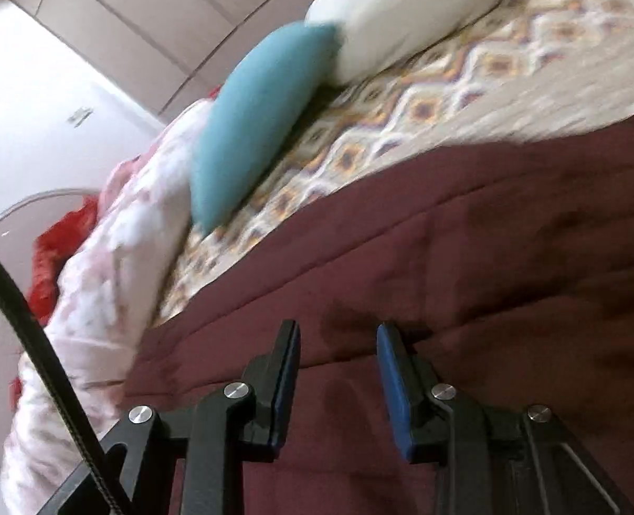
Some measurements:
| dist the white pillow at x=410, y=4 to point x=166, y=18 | 1659mm |
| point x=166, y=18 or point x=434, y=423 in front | Point x=434, y=423 |
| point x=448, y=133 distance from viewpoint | 300mm |
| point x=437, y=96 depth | 347mm |
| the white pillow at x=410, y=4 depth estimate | 346mm |
